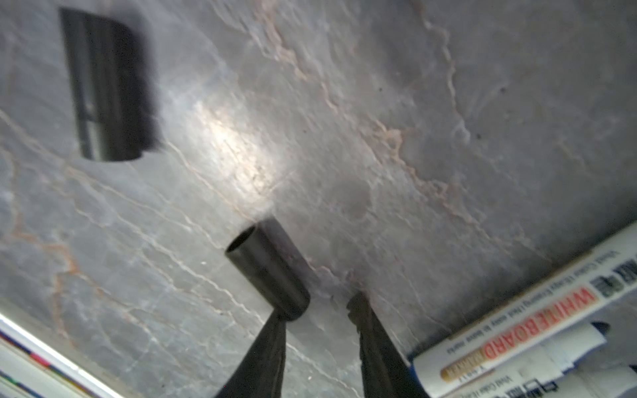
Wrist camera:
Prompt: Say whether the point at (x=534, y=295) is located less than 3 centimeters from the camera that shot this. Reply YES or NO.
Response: NO.

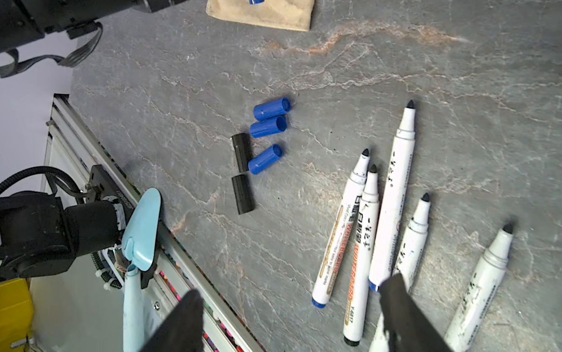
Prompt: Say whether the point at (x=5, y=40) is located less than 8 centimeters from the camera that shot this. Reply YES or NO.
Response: NO.

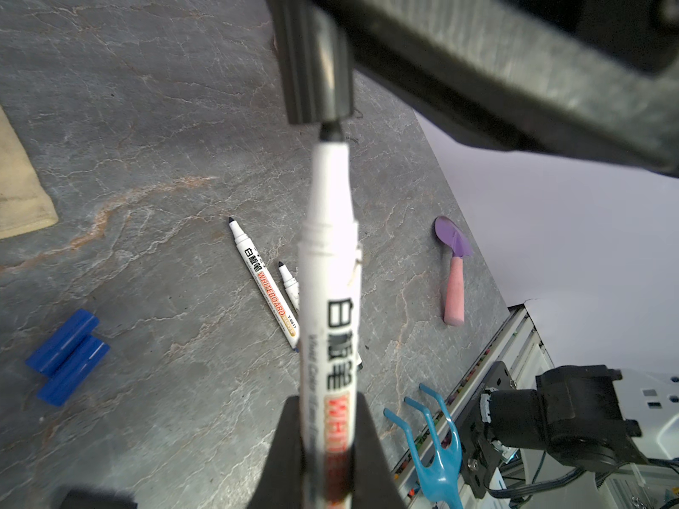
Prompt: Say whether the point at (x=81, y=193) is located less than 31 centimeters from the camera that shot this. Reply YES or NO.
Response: YES.

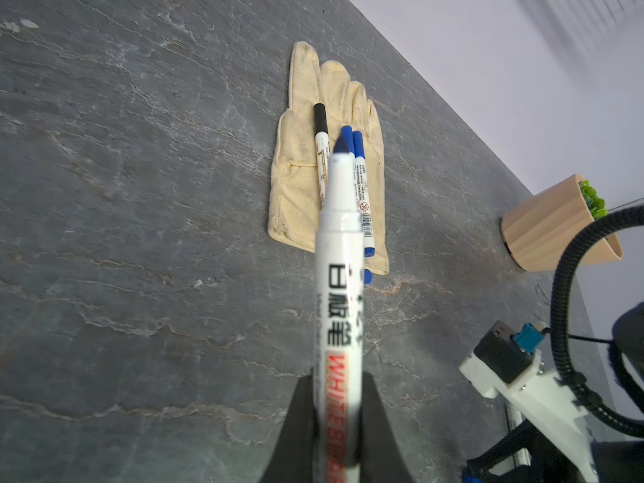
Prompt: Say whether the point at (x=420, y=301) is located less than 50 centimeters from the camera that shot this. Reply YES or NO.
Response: YES.

